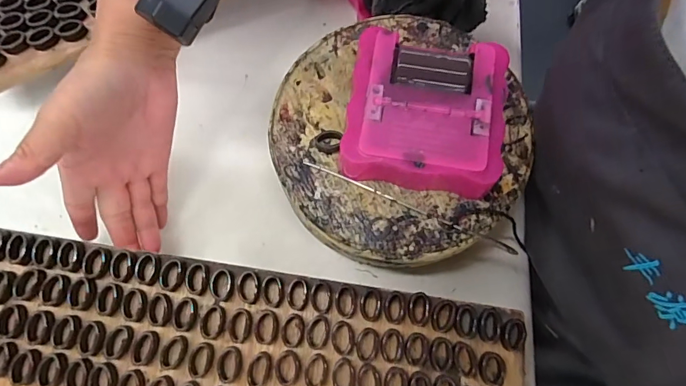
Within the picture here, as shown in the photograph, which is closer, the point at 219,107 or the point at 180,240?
the point at 180,240

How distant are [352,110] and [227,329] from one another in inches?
6.73

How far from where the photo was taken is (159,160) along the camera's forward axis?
0.311m

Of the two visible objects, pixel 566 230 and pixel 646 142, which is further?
pixel 566 230

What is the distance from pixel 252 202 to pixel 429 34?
20.0 cm

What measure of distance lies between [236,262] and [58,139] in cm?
14.8

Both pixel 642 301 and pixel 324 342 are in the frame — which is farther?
pixel 324 342

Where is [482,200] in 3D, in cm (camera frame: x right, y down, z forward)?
(10.0, 0.6, 30.4)

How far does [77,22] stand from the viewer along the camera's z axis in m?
0.351

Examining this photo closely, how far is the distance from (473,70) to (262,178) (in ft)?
0.605

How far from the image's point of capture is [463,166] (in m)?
0.276

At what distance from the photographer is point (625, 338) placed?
21.9 centimetres

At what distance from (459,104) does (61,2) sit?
0.338 metres

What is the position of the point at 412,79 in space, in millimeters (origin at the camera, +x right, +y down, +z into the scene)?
(48, -79, 294)

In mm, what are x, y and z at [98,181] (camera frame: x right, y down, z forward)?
(-167, -8, 289)

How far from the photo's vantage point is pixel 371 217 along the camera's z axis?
0.982 ft

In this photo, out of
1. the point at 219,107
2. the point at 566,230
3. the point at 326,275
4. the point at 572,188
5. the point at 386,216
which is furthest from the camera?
the point at 219,107

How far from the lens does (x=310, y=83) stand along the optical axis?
33.2 cm

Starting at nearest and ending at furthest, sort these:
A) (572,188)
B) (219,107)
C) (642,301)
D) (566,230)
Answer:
1. (642,301)
2. (572,188)
3. (566,230)
4. (219,107)

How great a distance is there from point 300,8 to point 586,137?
30.2 cm

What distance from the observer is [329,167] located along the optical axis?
31.0cm

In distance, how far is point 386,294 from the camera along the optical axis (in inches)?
11.67

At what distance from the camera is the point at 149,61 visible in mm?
269
